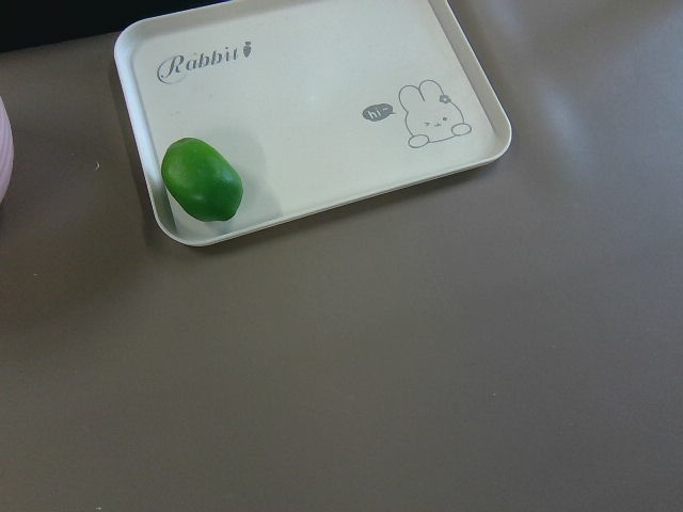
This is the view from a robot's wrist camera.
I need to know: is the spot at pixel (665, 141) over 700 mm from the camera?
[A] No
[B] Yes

A

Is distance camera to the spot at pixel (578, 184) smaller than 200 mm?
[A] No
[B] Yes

A

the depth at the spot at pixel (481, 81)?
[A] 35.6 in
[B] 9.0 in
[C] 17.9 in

C

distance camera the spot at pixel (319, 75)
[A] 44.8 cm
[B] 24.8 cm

A

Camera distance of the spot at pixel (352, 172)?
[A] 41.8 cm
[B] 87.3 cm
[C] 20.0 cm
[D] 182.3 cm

A

